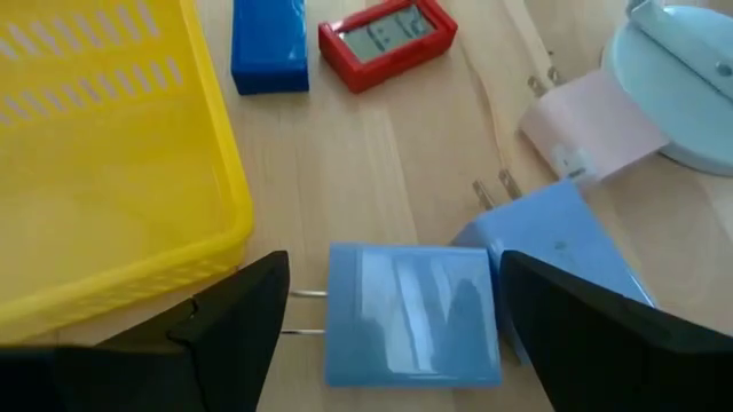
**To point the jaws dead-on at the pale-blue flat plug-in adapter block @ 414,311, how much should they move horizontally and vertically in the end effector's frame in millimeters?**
5 mm right and 19 mm down, roughly.

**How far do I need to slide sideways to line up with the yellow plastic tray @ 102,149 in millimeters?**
It comes to 128 mm left.

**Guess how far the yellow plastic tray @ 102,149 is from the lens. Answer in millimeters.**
I'd estimate 164 mm.

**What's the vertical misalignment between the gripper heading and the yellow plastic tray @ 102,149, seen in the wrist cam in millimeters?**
Offset is 21 mm up.

